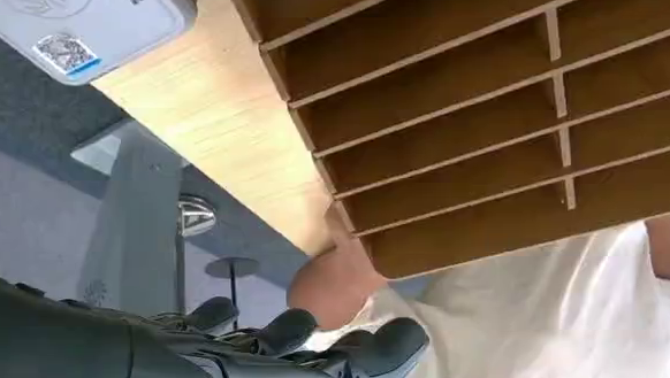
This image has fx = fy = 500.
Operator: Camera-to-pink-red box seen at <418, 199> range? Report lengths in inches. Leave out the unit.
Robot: no pink-red box visible
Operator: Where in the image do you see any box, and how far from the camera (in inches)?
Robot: <479, 87>, 8.0 in
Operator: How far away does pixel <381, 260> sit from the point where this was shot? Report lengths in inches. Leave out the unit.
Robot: 10.2
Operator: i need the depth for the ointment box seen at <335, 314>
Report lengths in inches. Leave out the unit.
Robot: no ointment box visible
